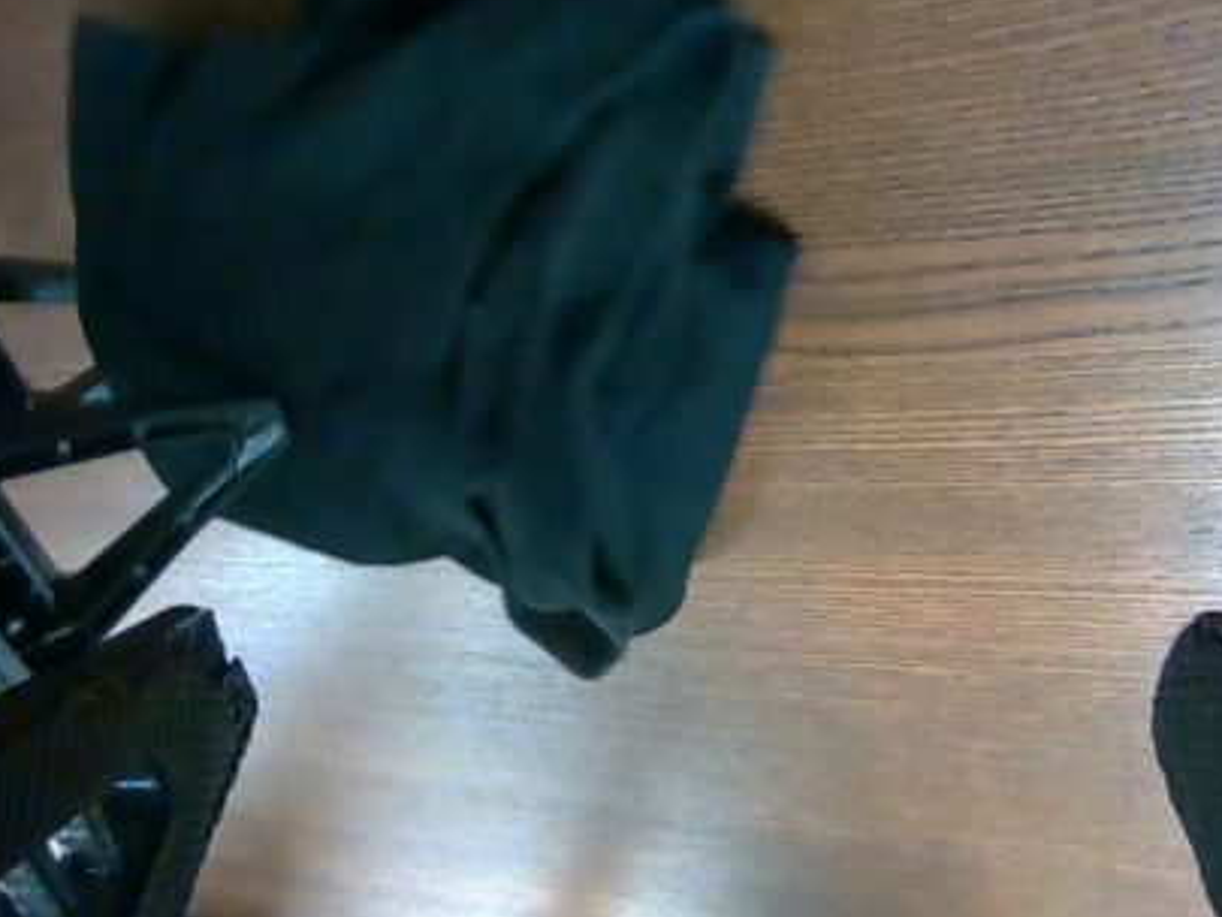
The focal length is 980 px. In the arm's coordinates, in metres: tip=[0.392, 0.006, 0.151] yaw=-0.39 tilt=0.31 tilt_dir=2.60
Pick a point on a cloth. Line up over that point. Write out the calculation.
Cloth: at (414, 233)
Going straight down, the gripper lands at: (903, 301)
Gap right in the picture ~ -0.118 m
Gap up in the picture ~ 0.013 m
Picture right, in the arm's axes = (cos(yaw), sin(yaw)) = (cos(-0.39), sin(-0.39)) = (0.925, -0.380)
Picture up, in the arm's axes = (-sin(yaw), cos(yaw)) = (0.380, 0.925)
Move = gap right * picture right + gap up * picture up = -0.118 * (0.925, -0.380) + 0.013 * (0.380, 0.925) = (-0.104, 0.057) m
New position = tip + move = (0.392, 0.006) + (-0.104, 0.057) = (0.288, 0.063) m
Length of the move = sqrt((-0.104)**2 + 0.057**2) = 0.119 m
Lined up before moving (within 0.02 m)? 0.119 >= 0.02, so no
